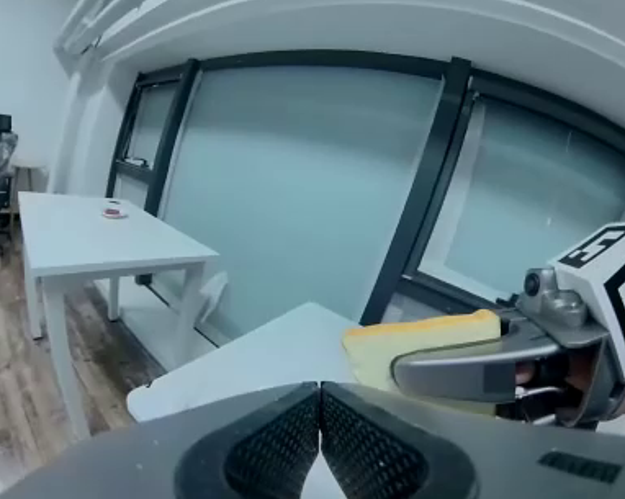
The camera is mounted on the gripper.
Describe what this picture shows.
A wide-angle view of a room with white tables, large dark-framed windows with pale coverings and a wood-look floor, with a gripper on the right holding a bread slice and another gripper's dark fingers at the bottom.
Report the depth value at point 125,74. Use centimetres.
167 centimetres
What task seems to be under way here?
A gripper is holding a slice of bread, seemingly to move it somewhere.
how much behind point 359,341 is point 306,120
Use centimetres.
94 centimetres
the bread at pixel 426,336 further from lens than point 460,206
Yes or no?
no
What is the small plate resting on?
The white table on the left
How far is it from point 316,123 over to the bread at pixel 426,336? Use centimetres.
113 centimetres
